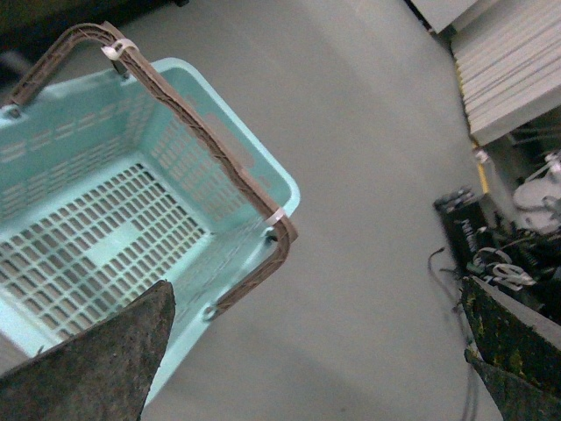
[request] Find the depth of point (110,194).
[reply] 21.7 inches
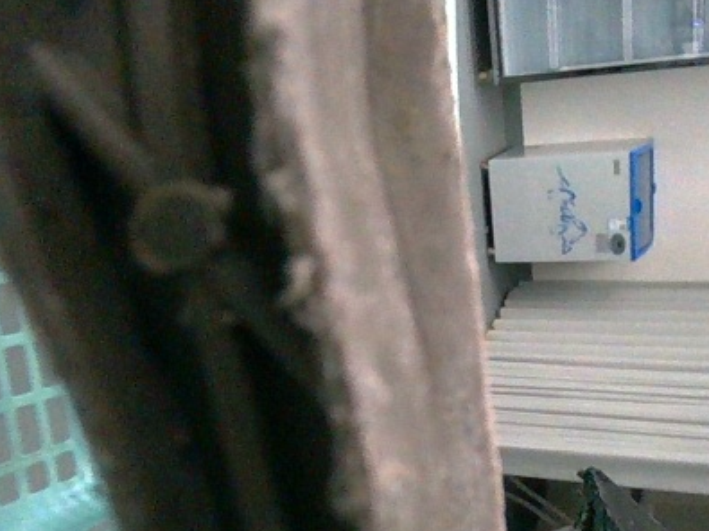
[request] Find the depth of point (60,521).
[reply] 13.1 inches
